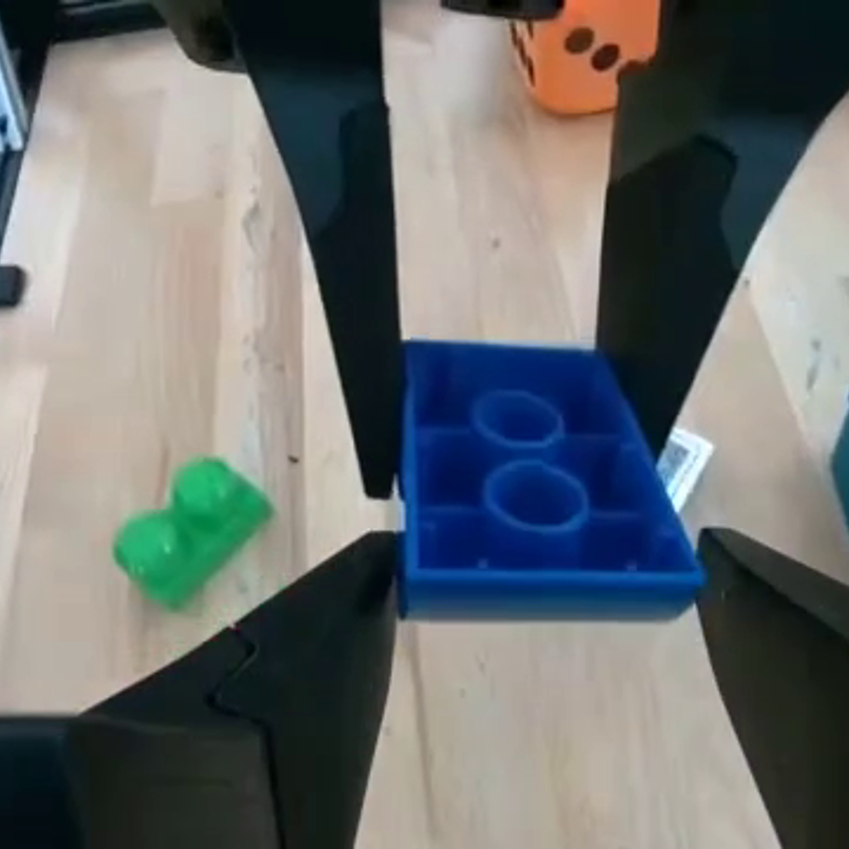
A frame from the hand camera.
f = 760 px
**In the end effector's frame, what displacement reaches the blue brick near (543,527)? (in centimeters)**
Left by 0.2 cm / up by 1.5 cm / back by 1.8 cm

